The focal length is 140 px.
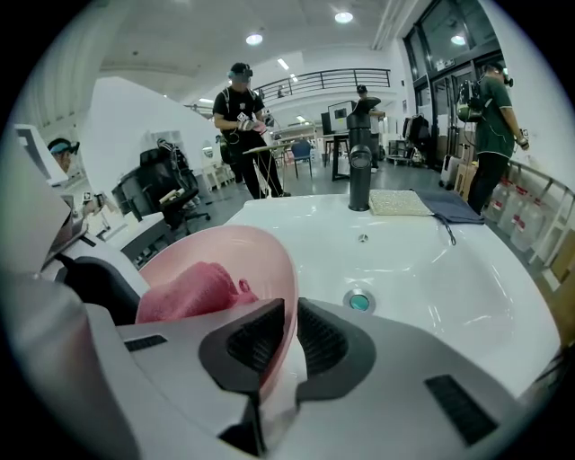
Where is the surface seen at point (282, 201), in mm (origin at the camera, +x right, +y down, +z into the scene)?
(-23, -80, 351)

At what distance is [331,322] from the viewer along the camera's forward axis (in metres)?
0.065

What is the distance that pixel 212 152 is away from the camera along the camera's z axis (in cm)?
327.4

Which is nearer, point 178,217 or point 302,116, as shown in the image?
point 178,217

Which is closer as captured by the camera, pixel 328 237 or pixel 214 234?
pixel 214 234

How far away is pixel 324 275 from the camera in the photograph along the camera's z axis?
0.249m

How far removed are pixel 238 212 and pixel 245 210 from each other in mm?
21

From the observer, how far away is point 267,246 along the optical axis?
0.158 m

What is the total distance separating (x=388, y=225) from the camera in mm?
219

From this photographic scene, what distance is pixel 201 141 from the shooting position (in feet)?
9.620

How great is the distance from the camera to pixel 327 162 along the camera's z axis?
11.132 ft

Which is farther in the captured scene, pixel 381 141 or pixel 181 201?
pixel 381 141

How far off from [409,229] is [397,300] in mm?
130

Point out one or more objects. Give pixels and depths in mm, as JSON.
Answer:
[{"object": "sink", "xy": [413, 270], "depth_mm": 191}]

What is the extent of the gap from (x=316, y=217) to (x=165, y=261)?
0.280m

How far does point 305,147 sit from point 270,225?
2.885 m

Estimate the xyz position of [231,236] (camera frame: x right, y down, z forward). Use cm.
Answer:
(-8.7, 0.6, 18.8)

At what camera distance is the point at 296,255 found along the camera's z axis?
26.2 centimetres
